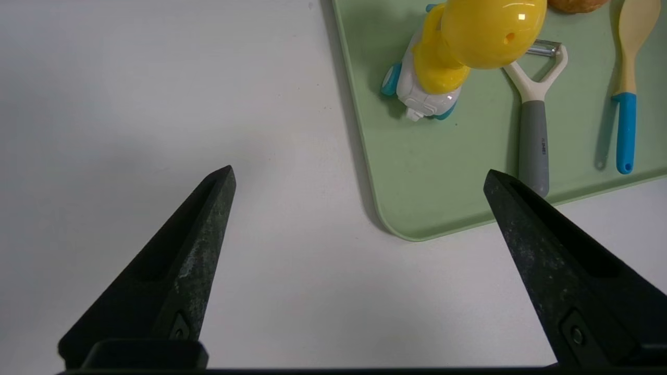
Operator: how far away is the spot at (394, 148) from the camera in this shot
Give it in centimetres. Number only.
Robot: 27.4
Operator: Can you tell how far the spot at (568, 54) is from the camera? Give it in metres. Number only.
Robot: 0.311
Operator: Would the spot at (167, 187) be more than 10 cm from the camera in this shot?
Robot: Yes
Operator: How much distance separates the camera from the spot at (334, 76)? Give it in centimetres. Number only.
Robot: 27.0
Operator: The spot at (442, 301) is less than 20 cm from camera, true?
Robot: No
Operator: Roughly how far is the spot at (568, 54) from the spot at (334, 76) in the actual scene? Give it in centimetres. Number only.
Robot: 22.6
